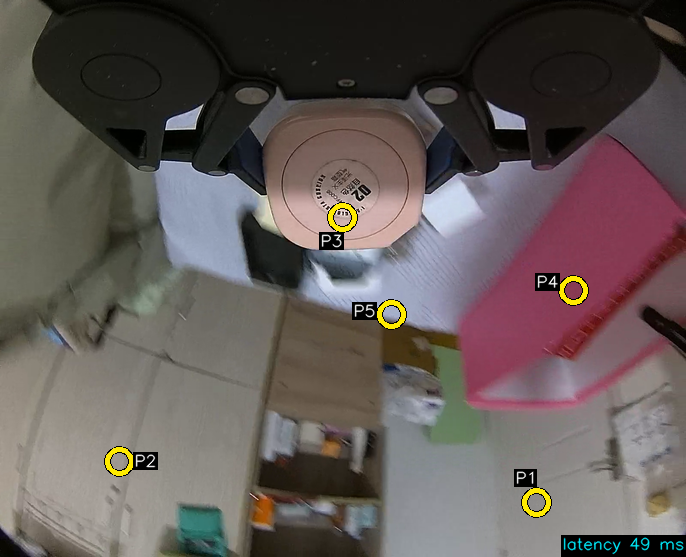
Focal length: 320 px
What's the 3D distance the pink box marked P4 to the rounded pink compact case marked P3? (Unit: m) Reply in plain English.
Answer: ~0.196 m
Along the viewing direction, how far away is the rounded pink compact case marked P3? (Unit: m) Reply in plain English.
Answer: I'd say 0.126 m.
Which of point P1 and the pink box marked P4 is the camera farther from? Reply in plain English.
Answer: Point P1 is further away.
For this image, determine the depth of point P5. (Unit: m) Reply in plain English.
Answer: The depth is 0.378 m.
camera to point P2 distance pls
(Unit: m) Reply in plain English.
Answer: Roughly 0.652 m.
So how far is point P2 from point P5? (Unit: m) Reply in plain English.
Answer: The distance is about 0.988 m.
